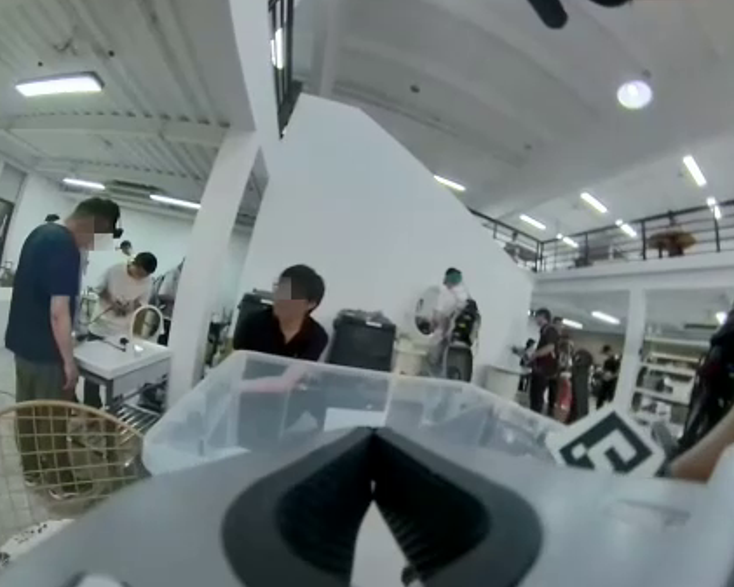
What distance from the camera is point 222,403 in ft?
1.225

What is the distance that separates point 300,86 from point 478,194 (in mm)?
5662

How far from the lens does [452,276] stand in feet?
11.134

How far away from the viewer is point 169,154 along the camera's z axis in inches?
111.46

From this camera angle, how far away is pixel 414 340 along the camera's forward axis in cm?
318.5

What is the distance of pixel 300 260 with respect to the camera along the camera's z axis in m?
2.815

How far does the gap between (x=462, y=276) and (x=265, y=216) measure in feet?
8.638

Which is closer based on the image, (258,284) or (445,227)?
(258,284)

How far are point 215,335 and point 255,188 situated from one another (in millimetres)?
2023

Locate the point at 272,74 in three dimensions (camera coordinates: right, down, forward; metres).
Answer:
(-0.776, -1.819, 1.733)

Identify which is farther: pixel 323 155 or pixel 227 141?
pixel 323 155

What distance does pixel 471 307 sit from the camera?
10.728 ft

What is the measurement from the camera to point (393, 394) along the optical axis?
62.3 cm

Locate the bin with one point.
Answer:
(332,394)

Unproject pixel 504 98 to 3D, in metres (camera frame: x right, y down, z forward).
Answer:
(2.893, -4.136, 4.424)

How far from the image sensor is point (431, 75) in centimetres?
444.9

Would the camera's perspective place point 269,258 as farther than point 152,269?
Yes

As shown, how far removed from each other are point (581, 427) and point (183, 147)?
402.7 cm
